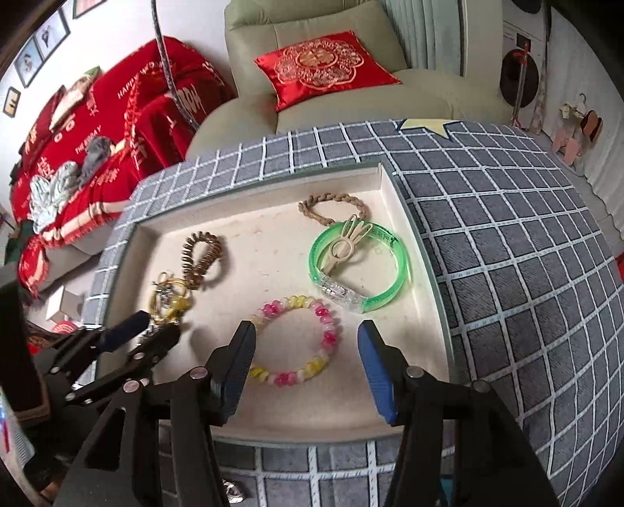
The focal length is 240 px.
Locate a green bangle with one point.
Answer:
(394, 273)

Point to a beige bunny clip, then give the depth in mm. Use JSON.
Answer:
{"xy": [345, 245], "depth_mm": 184}

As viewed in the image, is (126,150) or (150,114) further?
(126,150)

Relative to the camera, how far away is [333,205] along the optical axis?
0.730 ft

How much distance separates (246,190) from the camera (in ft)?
0.723

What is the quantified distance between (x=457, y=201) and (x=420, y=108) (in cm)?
45.7

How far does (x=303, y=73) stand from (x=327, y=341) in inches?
31.18

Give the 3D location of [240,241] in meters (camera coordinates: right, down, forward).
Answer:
(-0.061, -0.023, 0.222)

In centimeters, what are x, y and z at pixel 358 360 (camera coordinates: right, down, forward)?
(3.6, 6.3, 15.0)

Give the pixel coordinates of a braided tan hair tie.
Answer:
(332, 208)

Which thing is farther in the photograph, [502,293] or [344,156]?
[344,156]

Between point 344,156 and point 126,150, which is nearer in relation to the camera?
point 344,156

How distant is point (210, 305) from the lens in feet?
0.633

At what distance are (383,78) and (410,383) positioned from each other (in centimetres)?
83.8

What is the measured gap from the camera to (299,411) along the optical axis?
0.139 meters

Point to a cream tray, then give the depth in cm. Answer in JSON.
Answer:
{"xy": [425, 312], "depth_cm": 14.5}

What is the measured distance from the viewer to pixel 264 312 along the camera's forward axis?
0.172m

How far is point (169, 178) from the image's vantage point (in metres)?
0.341

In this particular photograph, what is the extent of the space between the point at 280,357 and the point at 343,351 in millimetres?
44

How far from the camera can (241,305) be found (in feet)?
0.614

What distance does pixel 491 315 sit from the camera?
141 mm
